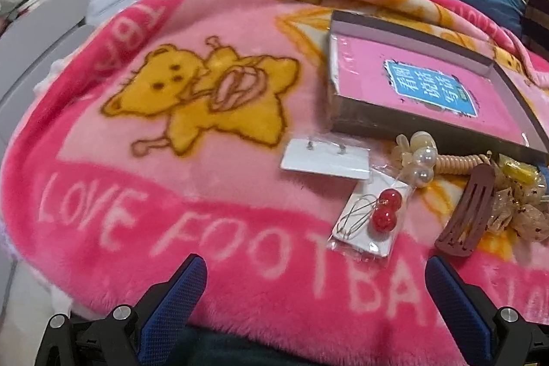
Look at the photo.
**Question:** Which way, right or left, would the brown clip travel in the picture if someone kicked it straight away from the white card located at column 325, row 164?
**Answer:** right

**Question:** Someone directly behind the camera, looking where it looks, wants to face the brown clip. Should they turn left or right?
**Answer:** right

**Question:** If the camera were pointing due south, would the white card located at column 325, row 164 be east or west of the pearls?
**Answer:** east

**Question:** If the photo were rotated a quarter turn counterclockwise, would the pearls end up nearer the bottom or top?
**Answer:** top

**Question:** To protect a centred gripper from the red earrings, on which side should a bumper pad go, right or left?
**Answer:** right

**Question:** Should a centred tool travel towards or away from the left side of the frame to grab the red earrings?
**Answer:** away from

